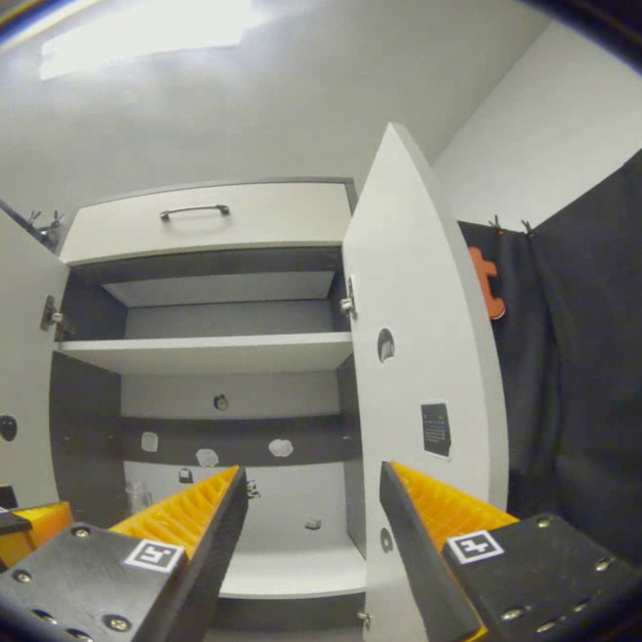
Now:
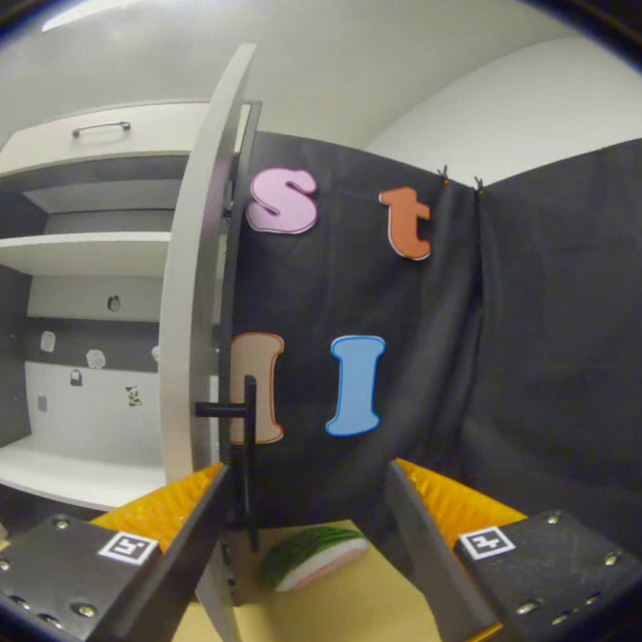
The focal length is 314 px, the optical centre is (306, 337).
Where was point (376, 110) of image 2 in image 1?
hidden
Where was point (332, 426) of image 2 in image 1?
hidden
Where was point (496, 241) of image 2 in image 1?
[556, 282]
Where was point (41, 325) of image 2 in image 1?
[140, 425]
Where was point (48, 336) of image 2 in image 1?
[149, 436]
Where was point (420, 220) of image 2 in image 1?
[490, 278]
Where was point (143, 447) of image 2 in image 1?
[268, 535]
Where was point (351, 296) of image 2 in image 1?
hidden
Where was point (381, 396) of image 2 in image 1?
hidden
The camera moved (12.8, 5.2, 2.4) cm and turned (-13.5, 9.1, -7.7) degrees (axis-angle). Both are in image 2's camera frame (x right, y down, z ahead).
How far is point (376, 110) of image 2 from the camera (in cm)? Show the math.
Match in image 1: hidden, so can't triangulate
Estimated depth ≈ 132.8 cm
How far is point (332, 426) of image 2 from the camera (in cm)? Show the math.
Match in image 1: hidden, so can't triangulate
Estimated depth ≈ 78.0 cm
